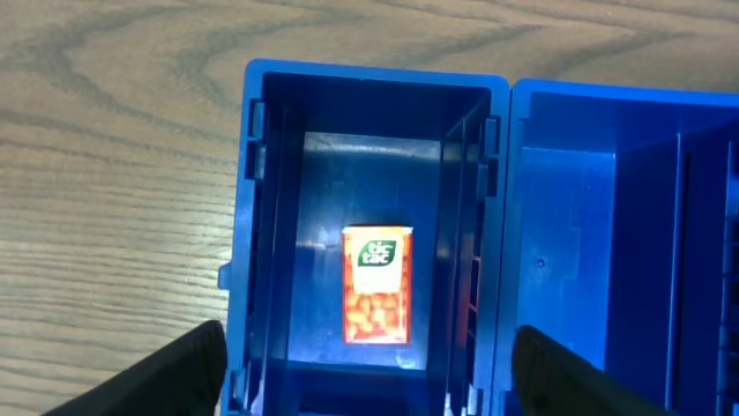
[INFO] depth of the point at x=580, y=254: 8.5 inches
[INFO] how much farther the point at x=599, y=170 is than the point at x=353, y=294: 1.2 inches
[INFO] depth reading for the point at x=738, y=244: 5.5 inches
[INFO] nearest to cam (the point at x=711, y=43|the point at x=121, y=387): the point at x=121, y=387
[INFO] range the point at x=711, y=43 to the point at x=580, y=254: 5.9 inches
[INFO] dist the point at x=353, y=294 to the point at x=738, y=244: 6.1 inches
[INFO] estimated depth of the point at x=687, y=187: 6.5 inches
